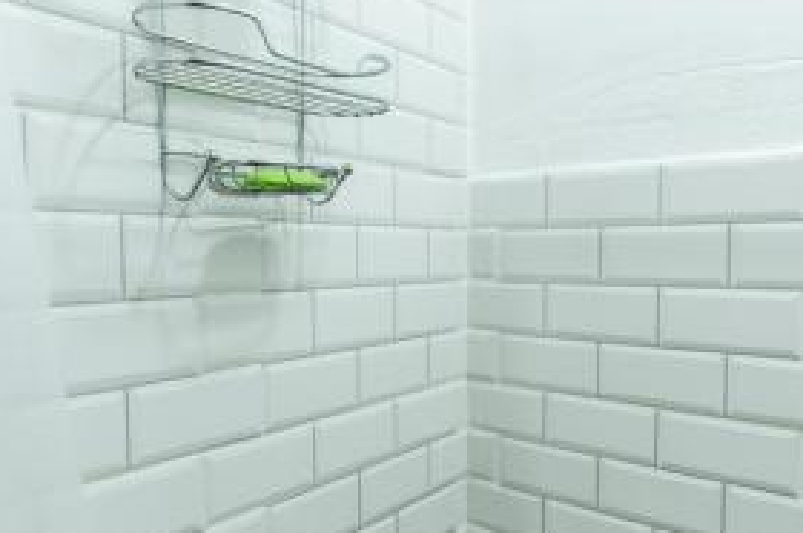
> What gripper opening do I need for the green tube? Answer in a sentence.
A gripper closing on the green tube needs an opening of about 3 centimeters.
> real length of the lower caddy shelf at pixel 256,179? Answer in a sentence.
Physically, the lower caddy shelf at pixel 256,179 is about 17 centimeters in length.
> Along whichever side is longest, how long is the green tube? Answer in a sentence.
Taking its longest dimension, the green tube measures about 8 centimeters.
> Give me the direct distance from the green tube at pixel 285,181 to the lower caddy shelf at pixel 256,179. Answer in a sentence.
Measured in 3D, the distance from the green tube at pixel 285,181 to the lower caddy shelf at pixel 256,179 is 3 centimeters.
